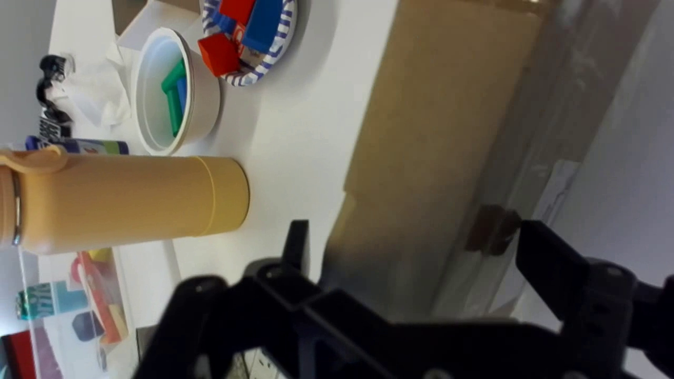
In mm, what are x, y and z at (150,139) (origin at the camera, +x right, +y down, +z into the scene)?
(-248, -68, 508)

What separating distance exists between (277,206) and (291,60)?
15.2cm

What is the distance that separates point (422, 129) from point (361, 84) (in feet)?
0.710

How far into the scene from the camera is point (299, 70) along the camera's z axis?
38.6 centimetres

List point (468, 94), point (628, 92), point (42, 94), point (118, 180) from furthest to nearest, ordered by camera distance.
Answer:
point (42, 94) → point (118, 180) → point (628, 92) → point (468, 94)

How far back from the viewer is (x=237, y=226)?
17.86 inches

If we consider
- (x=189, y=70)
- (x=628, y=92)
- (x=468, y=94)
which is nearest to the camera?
(x=468, y=94)

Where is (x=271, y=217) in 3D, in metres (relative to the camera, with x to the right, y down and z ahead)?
(-0.074, 0.029, 0.421)

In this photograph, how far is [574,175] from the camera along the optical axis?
228 mm

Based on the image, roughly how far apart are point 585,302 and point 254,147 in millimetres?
384

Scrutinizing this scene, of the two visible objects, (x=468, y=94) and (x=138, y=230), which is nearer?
(x=468, y=94)

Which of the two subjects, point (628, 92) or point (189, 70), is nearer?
point (628, 92)

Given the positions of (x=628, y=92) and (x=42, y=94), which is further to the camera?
(x=42, y=94)

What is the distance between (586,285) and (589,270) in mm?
17

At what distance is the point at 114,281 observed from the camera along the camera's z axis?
0.704m

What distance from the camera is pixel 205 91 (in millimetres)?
447

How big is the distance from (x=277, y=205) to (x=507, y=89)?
322 mm

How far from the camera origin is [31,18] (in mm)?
1171

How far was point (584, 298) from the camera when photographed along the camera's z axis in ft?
0.315

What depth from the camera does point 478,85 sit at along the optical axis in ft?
0.399

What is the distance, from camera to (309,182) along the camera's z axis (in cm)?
38.2

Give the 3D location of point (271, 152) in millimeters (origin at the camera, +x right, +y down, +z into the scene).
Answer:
(-73, -42, 418)

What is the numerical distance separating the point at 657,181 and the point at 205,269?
0.472m
